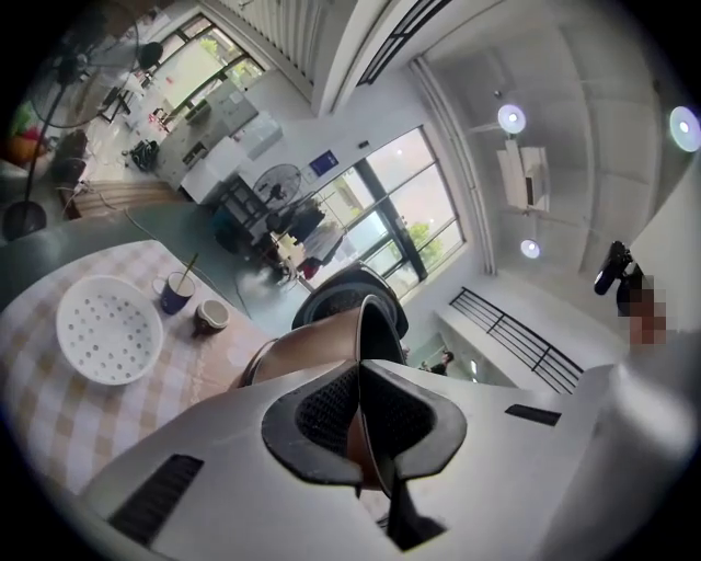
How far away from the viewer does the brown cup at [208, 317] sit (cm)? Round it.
34 centimeters.
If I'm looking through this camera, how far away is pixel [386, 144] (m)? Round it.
2.62 meters.
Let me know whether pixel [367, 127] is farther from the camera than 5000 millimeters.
Nope.
